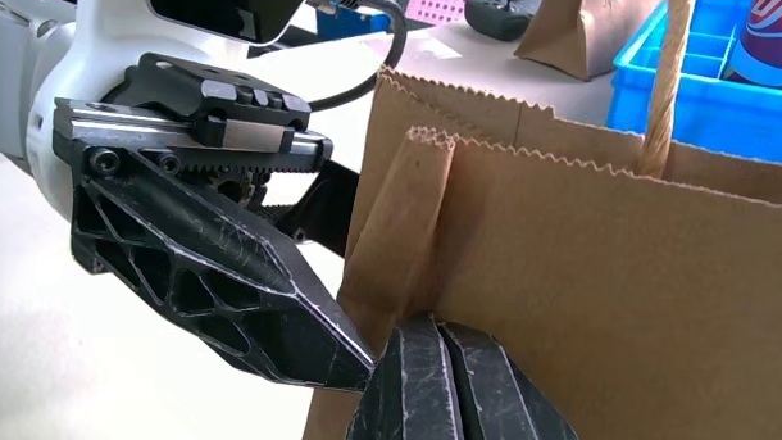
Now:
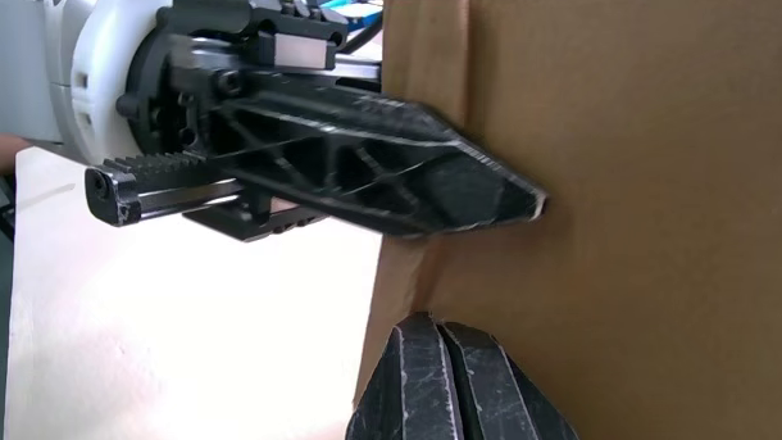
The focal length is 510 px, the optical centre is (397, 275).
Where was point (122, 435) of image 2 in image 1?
[66, 433]
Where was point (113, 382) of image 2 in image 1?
[64, 374]
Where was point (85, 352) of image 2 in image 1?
[37, 335]
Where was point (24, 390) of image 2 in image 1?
out of view
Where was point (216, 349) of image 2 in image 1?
[176, 355]
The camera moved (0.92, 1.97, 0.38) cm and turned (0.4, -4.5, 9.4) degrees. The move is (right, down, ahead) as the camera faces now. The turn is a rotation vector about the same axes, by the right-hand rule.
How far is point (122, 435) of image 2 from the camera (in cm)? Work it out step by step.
Same point in image 1: (66, 433)
Lens distortion: small
Without the rotation = (66, 433) rotated by (-0.4, 4.5, -9.4) degrees = (148, 477)
Disparity in y = 477 - 435 = 42 px
Pixels from centre = 477 - 275 = 202 px
Depth = (focal length * move down - pixels from centre * move ahead) / disparity = (510 * 1.97 - 202 * 0.38) / 42 = (1004.7 - 76.76) / 42 = 927.94 / 42 = 22.1 cm
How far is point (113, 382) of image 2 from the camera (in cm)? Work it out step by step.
Same point in image 1: (64, 374)
Lens distortion: small
Without the rotation = (64, 374) rotated by (-0.4, 4.5, -9.4) degrees = (137, 421)
Disparity in y = 421 - 382 = 39 px
Pixels from centre = 421 - 275 = 146 px
Depth = (focal length * move down - pixels from centre * move ahead) / disparity = (510 * 1.97 - 146 * 0.38) / 39 = (1004.7 - 55.48) / 39 = 949.22 / 39 = 24.3 cm
